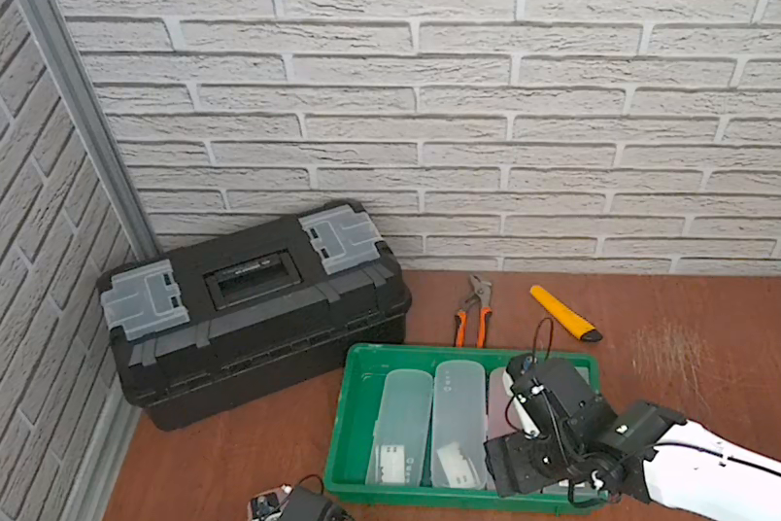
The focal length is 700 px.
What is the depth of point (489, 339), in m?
1.142
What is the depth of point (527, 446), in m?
0.779
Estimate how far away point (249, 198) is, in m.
1.148
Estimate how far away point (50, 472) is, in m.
0.964
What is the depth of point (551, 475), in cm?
74.8
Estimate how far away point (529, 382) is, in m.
0.675
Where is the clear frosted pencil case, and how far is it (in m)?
(396, 457), 0.980 m
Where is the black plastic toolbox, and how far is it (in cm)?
(188, 328), 92.8 cm
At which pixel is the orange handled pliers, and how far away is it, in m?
(483, 289), 1.205 m
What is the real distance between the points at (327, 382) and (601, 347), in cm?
44.1
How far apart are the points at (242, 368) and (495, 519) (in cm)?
40.6
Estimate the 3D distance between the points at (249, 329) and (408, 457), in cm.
28.0
